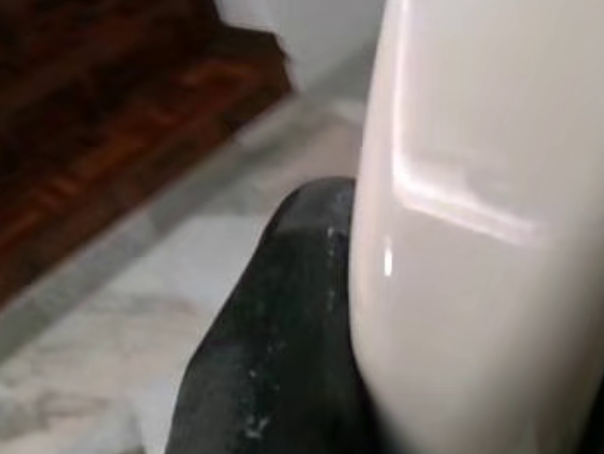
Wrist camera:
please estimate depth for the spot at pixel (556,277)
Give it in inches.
approximately 3.4 in
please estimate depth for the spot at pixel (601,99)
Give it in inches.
approximately 3.1 in
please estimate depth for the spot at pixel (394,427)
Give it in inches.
approximately 3.1 in
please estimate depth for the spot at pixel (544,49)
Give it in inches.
approximately 3.1 in
